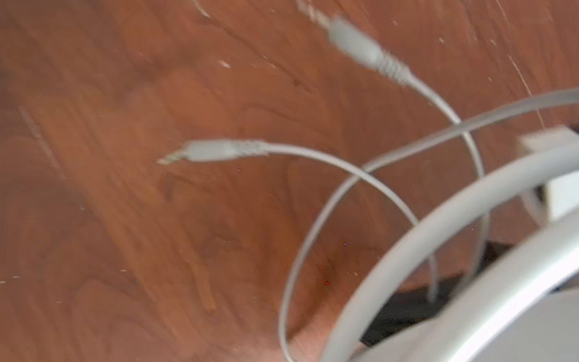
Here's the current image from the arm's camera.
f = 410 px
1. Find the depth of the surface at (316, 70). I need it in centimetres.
Around 27.8 cm.
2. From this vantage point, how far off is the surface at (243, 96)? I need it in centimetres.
About 25.7 cm from the camera.
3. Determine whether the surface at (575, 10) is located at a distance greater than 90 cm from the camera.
no
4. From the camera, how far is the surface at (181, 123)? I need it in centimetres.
It's 24.1 cm away.
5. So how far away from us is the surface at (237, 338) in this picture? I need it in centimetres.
The depth is 24.0 cm.
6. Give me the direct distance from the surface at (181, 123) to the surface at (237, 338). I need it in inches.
Just about 4.8 in.
